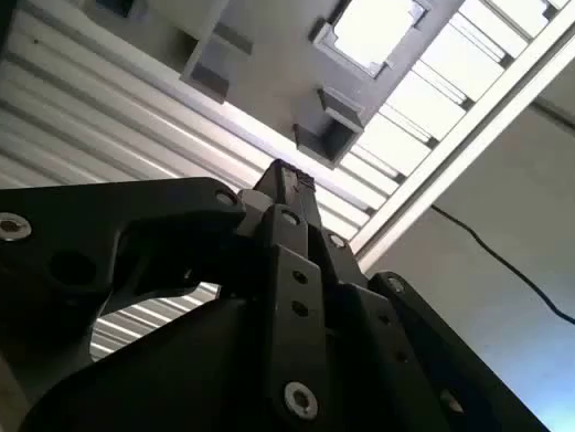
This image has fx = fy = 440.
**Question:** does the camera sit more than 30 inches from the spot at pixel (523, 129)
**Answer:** yes

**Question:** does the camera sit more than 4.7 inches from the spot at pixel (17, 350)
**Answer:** no

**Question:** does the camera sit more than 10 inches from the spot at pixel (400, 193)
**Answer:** yes

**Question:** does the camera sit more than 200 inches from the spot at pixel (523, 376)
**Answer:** no

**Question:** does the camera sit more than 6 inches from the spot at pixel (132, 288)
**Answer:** no

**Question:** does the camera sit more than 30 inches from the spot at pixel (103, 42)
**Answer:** no

